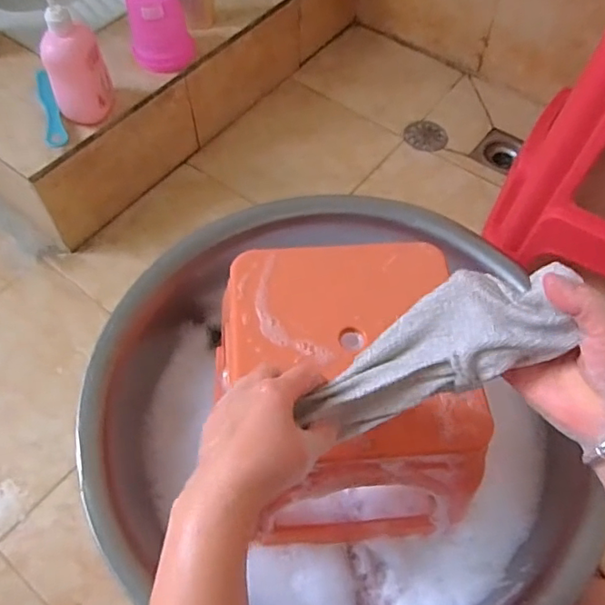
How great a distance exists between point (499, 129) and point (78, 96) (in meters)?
0.761

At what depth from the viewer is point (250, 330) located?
0.498 m

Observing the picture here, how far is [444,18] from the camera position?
3.560 feet

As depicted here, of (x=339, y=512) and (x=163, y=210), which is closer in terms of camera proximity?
(x=339, y=512)

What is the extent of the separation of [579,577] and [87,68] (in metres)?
0.818

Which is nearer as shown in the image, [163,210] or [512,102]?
[163,210]

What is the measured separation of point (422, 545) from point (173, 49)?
2.569 feet

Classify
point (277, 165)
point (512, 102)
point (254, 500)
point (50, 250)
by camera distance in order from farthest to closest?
1. point (512, 102)
2. point (277, 165)
3. point (50, 250)
4. point (254, 500)

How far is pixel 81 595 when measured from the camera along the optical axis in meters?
0.619

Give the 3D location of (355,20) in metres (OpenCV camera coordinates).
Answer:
(0.118, -0.624, 1.207)

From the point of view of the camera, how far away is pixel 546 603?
0.481 m

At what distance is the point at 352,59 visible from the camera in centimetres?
112.8

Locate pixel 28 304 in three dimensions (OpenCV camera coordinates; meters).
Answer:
(-0.412, 0.003, 0.821)

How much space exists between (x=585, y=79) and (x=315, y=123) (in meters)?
0.497

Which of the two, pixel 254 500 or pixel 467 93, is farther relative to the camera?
pixel 467 93

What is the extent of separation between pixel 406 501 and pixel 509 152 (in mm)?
714

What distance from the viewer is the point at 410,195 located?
3.154 ft

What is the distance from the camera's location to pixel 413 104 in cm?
106.8

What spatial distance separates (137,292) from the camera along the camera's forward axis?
0.641 meters

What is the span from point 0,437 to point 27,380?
0.270ft

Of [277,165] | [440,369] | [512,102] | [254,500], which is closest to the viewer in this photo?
[254,500]

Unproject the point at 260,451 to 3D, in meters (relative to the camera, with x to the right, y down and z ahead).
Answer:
(-0.025, 0.088, 0.323)

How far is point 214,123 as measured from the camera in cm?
101.9
